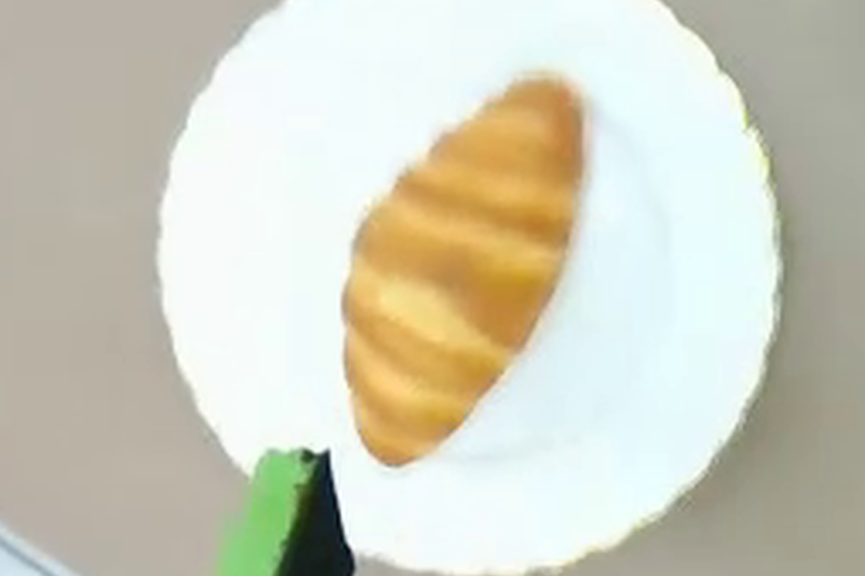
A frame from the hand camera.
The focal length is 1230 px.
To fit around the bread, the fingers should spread 6.3 cm.
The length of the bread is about 12.5 cm.
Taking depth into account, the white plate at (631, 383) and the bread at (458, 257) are 7.8 cm apart.
